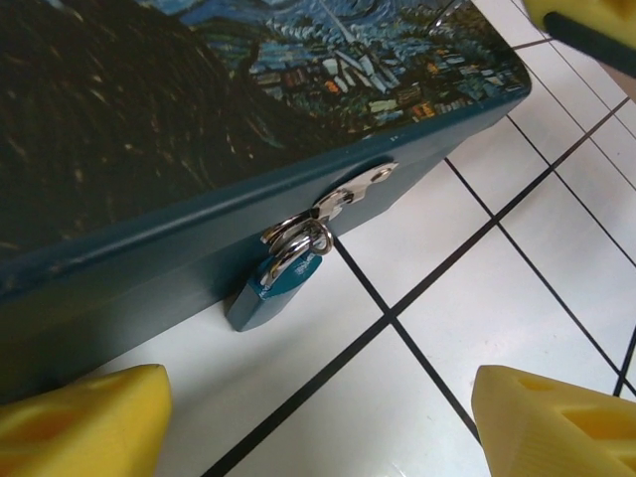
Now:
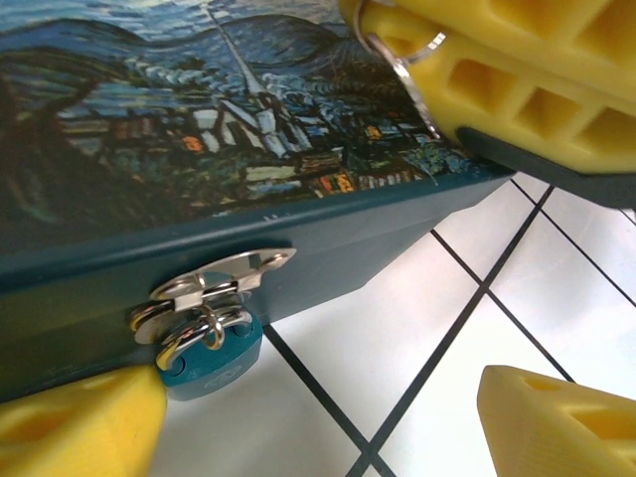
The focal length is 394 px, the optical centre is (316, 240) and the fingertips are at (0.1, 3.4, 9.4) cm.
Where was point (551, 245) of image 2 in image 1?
[561, 201]
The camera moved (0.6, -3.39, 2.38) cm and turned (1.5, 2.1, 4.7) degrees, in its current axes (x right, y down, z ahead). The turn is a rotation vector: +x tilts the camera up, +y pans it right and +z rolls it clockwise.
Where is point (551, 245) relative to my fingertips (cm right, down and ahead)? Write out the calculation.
Match in image 1: (561, 201)
Lens distortion: small
Without the rotation = (561, 201) rotated by (-1.5, -2.1, -4.7) degrees = (537, 193)
Disparity in y = 193 - 245 = -52 px
Pixels from centre = 193 - 240 = -47 px
Depth = (focal length * move down - pixels from centre * move ahead) / disparity = (394 * (-3.39) - (-47) * 2.38) / (-52) = (-1335.66 - (-111.86)) / (-52) = -1223.8 / (-52) = 23.5 cm
Right of the camera ~ 14.2 cm
Down from the camera ~ 0.3 cm
Offset = (right, down, depth) - fingertips = (14.2, 0.3, 23.5) - (0.1, 3.4, 9.4) = (14.1, -3.1, 14.1) cm
Between the fingers? no
